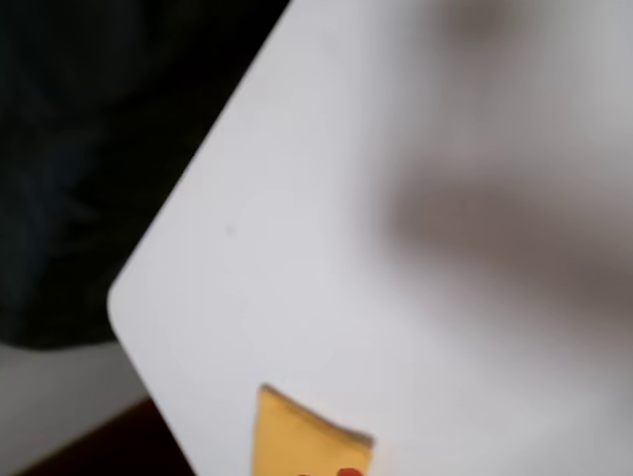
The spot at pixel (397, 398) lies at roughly 24.8 centimetres from the camera.
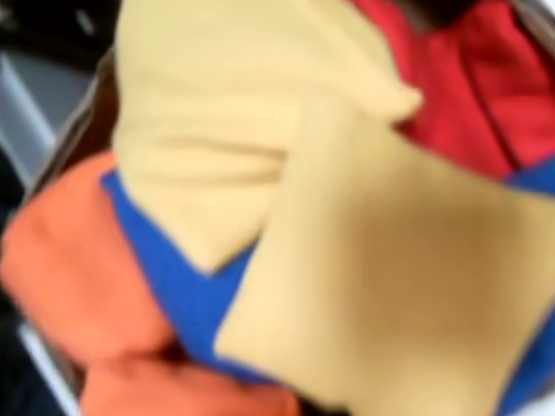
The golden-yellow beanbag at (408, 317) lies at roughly 12.3 centimetres from the camera.
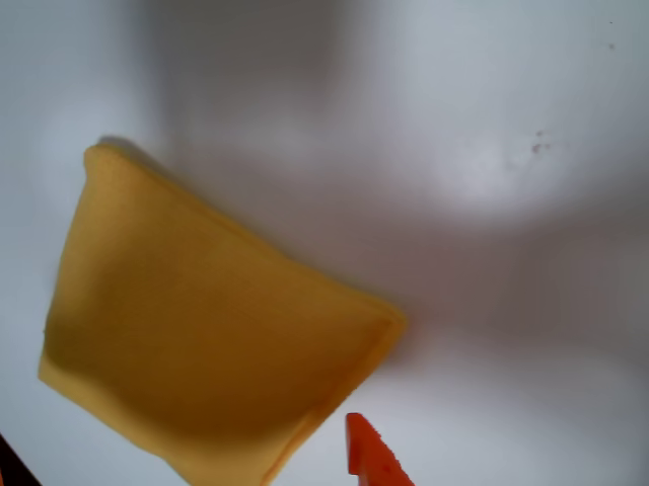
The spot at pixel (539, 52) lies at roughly 8.6 centimetres from the camera.
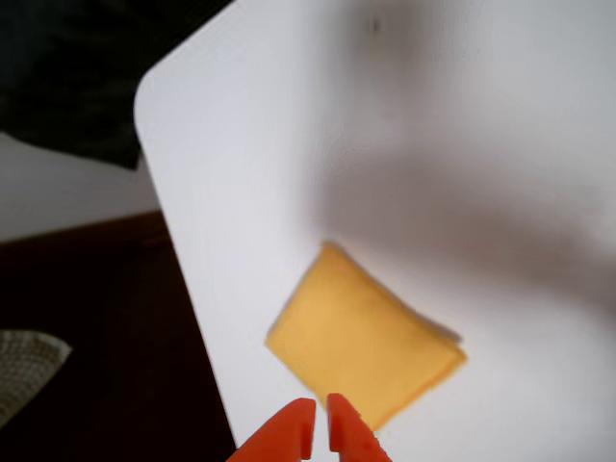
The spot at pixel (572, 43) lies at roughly 13.1 centimetres from the camera.
